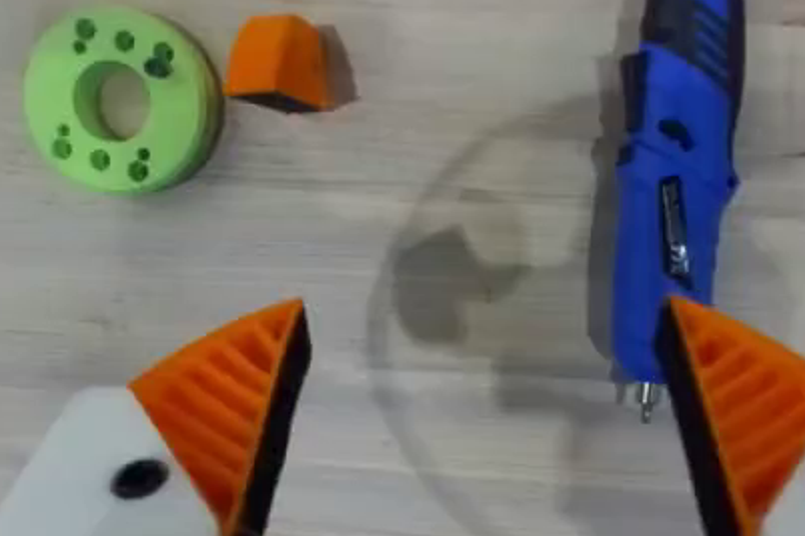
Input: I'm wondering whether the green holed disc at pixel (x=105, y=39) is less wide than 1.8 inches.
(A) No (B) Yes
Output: A
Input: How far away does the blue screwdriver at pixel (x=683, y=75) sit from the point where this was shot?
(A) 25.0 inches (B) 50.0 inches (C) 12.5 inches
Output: C
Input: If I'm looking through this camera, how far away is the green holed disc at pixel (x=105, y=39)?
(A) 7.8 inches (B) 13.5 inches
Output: B
